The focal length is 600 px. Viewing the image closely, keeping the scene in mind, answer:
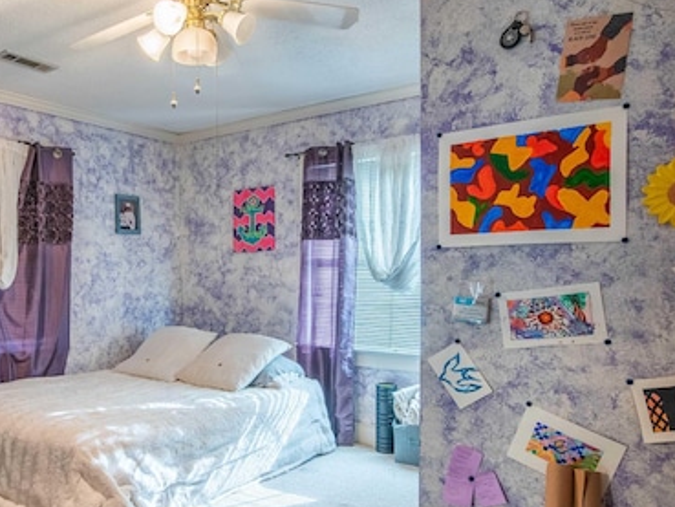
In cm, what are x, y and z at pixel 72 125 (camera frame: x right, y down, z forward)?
(-194, -94, 421)

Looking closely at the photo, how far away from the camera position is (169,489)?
2842 millimetres

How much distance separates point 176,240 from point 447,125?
3982 millimetres

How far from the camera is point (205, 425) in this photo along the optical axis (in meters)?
3.13

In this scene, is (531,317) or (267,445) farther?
(267,445)

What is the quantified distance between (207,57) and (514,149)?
138cm

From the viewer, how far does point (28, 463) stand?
2.67m

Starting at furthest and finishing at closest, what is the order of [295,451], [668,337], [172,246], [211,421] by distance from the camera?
1. [172,246]
2. [295,451]
3. [211,421]
4. [668,337]

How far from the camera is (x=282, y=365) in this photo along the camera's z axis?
406cm

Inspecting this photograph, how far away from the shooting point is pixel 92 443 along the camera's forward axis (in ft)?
8.43

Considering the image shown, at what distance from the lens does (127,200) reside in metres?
4.58

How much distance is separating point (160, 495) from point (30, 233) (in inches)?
81.9

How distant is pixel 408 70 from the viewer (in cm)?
376

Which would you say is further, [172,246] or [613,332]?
[172,246]

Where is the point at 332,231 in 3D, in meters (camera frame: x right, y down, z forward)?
(-0.06, -0.15, 4.26)

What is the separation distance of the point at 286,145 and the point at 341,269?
107 cm

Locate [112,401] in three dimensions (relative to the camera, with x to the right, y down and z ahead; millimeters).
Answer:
(-1283, 846, 3239)

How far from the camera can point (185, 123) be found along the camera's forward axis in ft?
15.5

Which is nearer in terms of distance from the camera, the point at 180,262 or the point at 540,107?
the point at 540,107

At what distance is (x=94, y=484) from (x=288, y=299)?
2212 millimetres

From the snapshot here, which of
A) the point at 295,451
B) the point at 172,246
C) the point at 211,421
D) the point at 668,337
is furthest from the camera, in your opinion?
the point at 172,246

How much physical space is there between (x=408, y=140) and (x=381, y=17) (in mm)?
1201

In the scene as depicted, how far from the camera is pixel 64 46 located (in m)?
3.05
